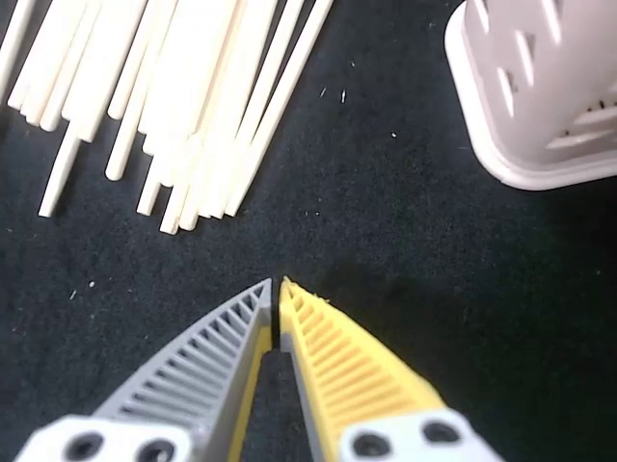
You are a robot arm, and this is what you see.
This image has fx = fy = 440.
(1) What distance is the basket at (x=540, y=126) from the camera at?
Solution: It's 11 cm away.
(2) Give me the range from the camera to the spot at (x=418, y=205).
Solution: Close to 15 cm.
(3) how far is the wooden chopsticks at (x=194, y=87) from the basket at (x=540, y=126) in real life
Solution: That's roughly 12 cm.
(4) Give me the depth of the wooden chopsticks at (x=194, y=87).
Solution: Close to 16 cm.
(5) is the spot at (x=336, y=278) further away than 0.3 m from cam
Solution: No
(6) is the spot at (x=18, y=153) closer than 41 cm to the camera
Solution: Yes
